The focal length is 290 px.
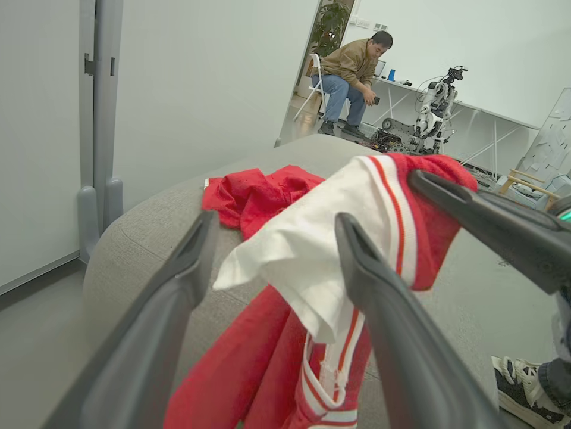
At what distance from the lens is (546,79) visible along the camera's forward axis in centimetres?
289.7

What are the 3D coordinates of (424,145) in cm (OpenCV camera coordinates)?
(138.3, -69.3, 293.5)

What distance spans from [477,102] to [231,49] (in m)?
3.465

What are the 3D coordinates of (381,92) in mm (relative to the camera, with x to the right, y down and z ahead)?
(1216, -1549, 3676)

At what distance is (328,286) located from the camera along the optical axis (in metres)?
0.146

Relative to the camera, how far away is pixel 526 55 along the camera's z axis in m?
2.927

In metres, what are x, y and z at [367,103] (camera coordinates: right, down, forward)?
(0.894, -1.207, 3.176)

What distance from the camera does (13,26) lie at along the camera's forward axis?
35.8 centimetres

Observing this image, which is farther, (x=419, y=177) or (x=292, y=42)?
(x=292, y=42)

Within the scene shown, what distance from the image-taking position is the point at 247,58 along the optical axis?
0.909 meters

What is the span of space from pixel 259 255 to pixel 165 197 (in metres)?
0.348

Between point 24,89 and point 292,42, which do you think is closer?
point 24,89

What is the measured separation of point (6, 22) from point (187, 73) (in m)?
0.392

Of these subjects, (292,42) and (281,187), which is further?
(292,42)

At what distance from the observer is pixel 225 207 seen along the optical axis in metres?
0.378

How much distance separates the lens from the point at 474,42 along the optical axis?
311.9 centimetres

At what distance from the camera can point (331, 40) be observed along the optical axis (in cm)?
382.4

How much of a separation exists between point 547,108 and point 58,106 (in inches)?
159.88

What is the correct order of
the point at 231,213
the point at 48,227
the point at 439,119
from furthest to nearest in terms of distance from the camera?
the point at 439,119 > the point at 48,227 > the point at 231,213

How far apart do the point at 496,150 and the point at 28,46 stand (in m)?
4.128

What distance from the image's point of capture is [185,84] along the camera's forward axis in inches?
28.19

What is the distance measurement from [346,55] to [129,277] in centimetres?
311.1

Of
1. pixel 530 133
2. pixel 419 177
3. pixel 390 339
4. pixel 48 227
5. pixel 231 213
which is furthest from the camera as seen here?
pixel 530 133
